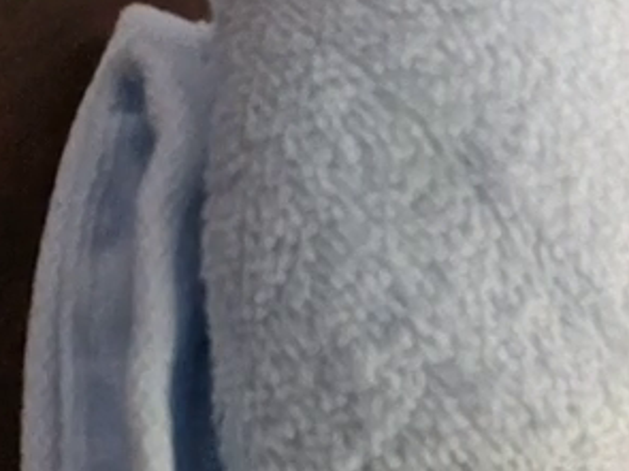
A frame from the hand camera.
Estimate the distance between the camera and pixel (x=397, y=47).
approximately 5.9 centimeters
Under 3.9 centimeters from the camera, pixel (x=184, y=452)? Yes or no?
no
is the camera less than 10 centimeters away from pixel (x=459, y=256)
Yes or no?
yes
Work out how far pixel (x=218, y=201) is from the camera's viewpoint.
approximately 6.2 centimeters
Between pixel (x=459, y=256) and pixel (x=184, y=452), how far is it?
approximately 4.0 centimeters
Using depth, how far is pixel (x=69, y=327) from pixel (x=299, y=160)?
approximately 4.0 centimeters
